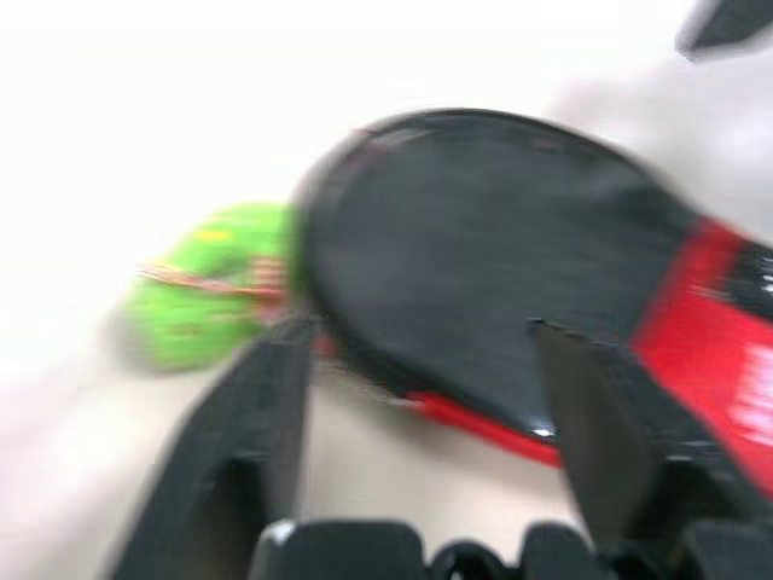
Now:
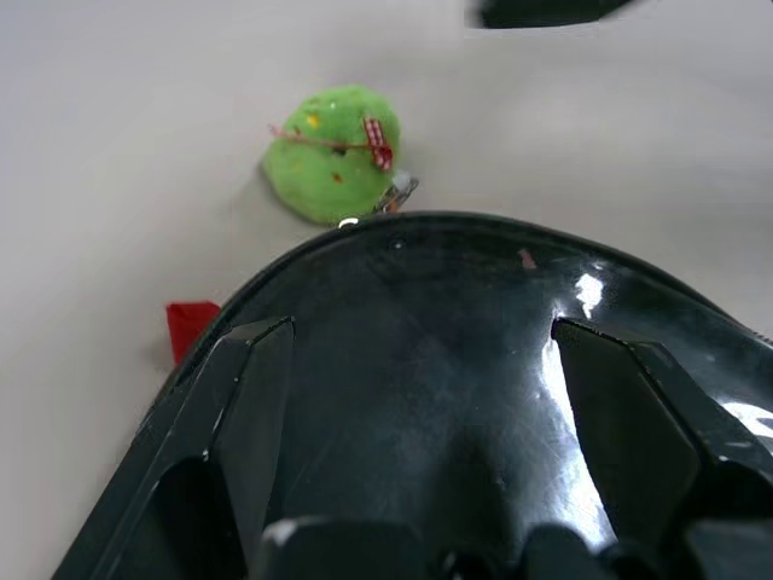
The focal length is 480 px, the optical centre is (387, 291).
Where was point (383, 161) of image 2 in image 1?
moved
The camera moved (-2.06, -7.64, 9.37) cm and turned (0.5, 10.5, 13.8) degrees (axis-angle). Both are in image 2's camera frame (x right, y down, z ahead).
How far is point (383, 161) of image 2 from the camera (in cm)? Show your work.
Same point in image 1: it moved, so can't triangulate
Estimated depth ≈ 20.1 cm
